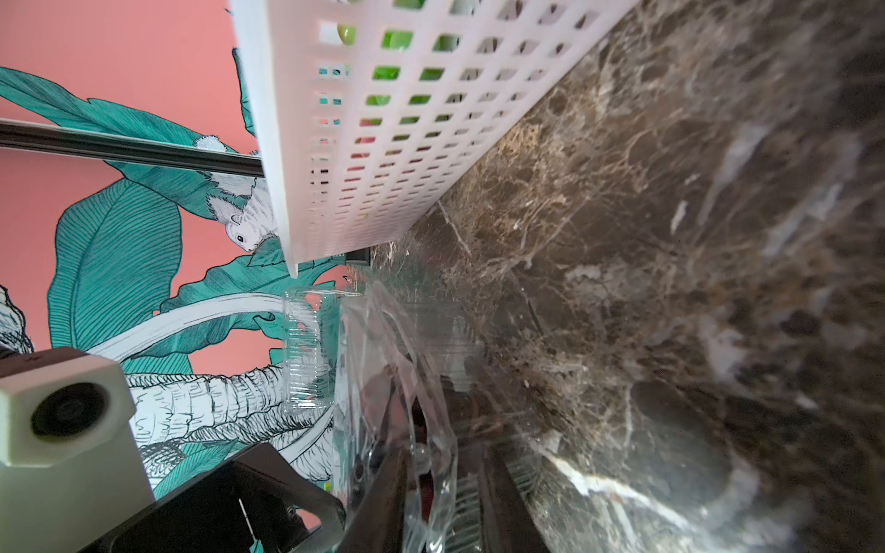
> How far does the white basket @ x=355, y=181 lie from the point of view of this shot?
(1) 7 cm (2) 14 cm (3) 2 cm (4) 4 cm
2
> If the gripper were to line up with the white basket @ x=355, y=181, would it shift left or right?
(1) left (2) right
1
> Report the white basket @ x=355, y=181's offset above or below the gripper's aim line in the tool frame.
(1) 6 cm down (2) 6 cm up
2
